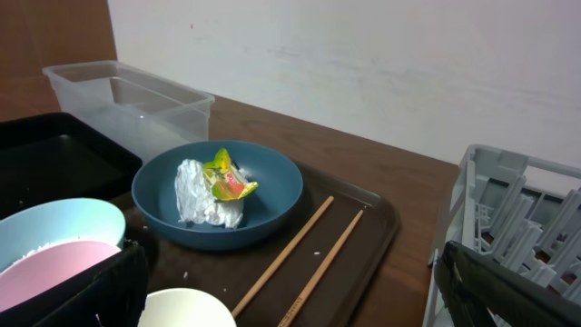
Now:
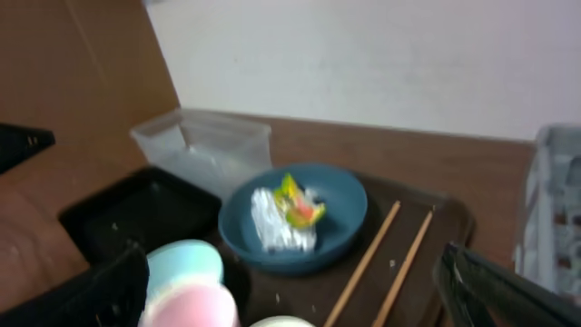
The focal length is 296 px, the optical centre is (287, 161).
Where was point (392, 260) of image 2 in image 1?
[317, 251]
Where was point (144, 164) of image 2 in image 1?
[56, 110]
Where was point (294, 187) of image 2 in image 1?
[228, 162]
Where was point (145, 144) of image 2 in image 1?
[61, 87]
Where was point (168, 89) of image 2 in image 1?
[107, 42]
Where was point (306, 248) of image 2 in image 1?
[228, 225]
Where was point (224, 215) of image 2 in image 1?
[142, 178]
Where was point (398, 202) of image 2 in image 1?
[331, 197]
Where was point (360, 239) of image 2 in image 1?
[288, 226]
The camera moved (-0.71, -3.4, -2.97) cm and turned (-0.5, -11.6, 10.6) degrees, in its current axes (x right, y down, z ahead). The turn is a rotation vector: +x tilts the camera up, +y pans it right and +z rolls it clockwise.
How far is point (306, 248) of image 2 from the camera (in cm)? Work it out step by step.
Same point in image 1: (228, 225)
Lens distortion: small
Corrected for the turn = (228, 225) rotated by (0.5, 11.6, -10.6) degrees = (301, 225)
Disparity in y = 225 - 248 = -23 px
Pixels from centre = 225 - 161 = 64 px
Depth = (focal length × move down - pixels from centre × move ahead) / disparity = (296 × (-3.4) - 64 × (-2.97)) / (-23) = (-1006.4 - (-190.08)) / (-23) = -816.32 / (-23) = 35.5 cm
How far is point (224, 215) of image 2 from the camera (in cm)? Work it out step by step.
Same point in image 1: (142, 178)
Lens distortion: small
Corrected for the turn = (142, 178) rotated by (0.5, 11.6, -10.6) degrees = (215, 193)
Disparity in y = 193 - 215 = -22 px
Pixels from centre = 193 - 161 = 32 px
Depth = (focal length × move down - pixels from centre × move ahead) / disparity = (296 × (-3.4) - 32 × (-2.97)) / (-22) = (-1006.4 - (-95.04)) / (-22) = -911.36 / (-22) = 41.4 cm
